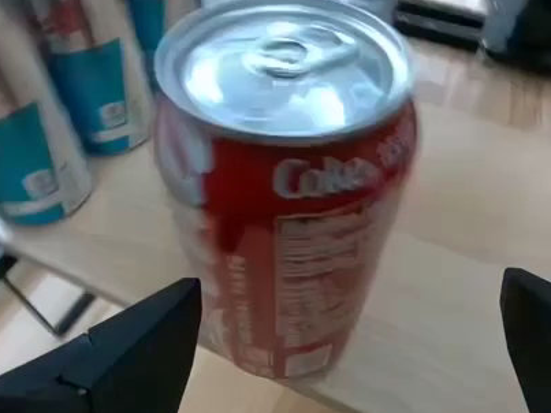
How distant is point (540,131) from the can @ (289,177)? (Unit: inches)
Roughly 19.5 inches.
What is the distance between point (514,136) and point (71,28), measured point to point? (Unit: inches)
Best guess: 9.6 inches.
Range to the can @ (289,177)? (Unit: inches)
Close to 3.7 inches.
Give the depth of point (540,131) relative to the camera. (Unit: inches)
Somewhere near 19.1 inches.
